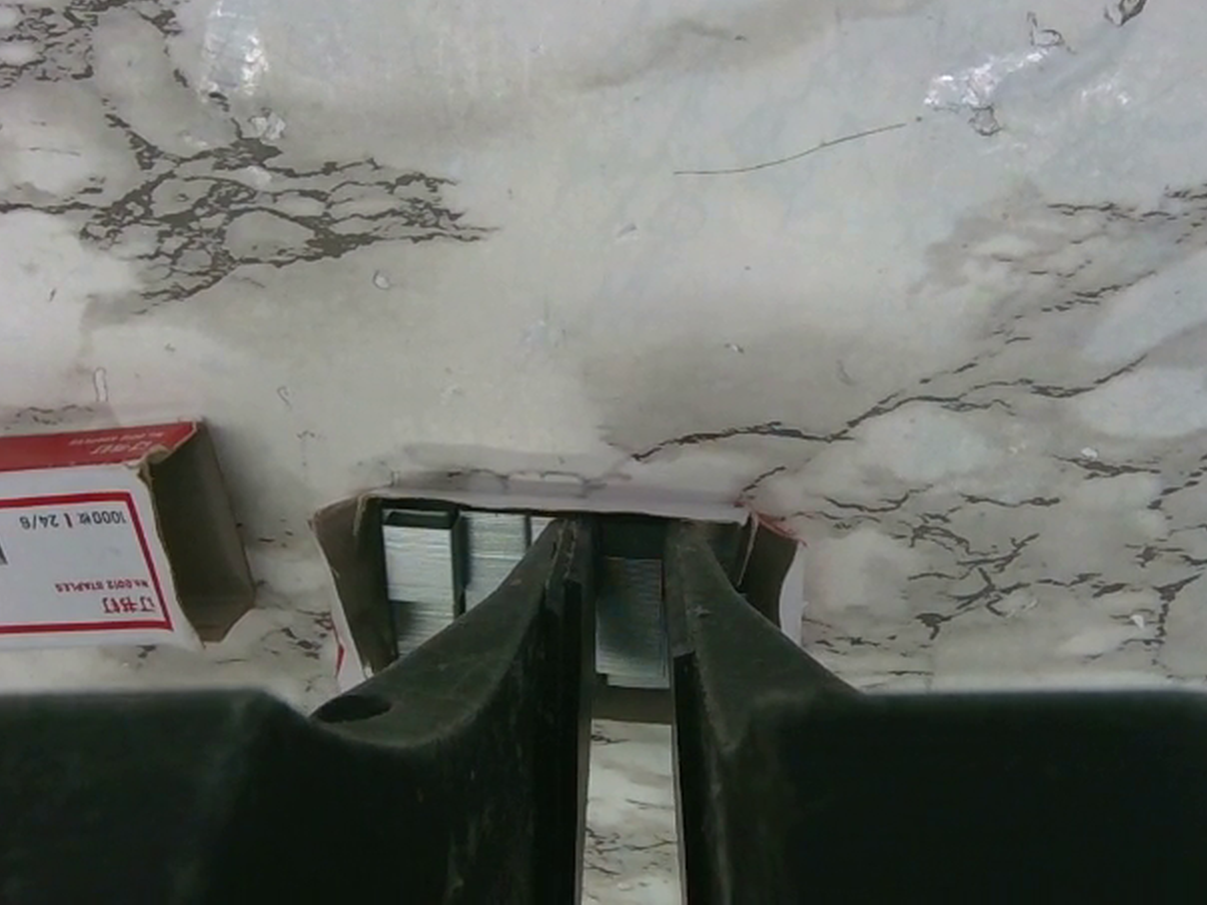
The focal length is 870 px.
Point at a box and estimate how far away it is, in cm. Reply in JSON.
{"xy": [22, 540], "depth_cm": 15.2}
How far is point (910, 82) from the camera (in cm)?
12.9
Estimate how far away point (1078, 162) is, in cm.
13.1
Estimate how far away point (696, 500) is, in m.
0.156
